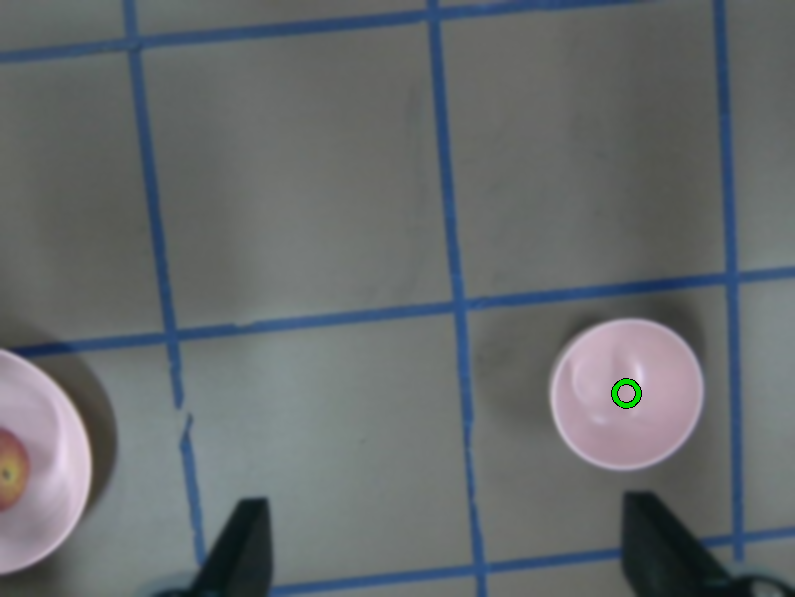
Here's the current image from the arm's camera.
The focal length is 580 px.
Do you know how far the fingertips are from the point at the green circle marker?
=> roughly 38.9 cm
